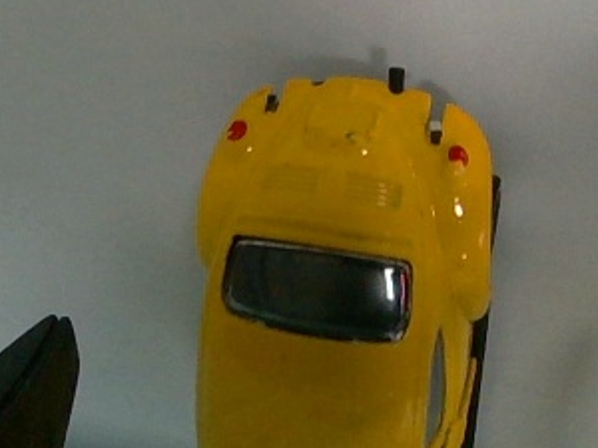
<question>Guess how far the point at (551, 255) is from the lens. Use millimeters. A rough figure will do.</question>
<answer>126 mm or so.</answer>
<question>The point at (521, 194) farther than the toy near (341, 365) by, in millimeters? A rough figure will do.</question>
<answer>It's 27 mm deeper.</answer>
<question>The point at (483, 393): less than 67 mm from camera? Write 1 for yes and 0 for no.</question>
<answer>0</answer>
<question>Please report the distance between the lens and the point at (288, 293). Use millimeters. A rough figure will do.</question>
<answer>Maybe 95 mm.</answer>
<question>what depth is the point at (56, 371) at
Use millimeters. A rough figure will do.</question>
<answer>The point at (56, 371) sits about 93 mm away.</answer>
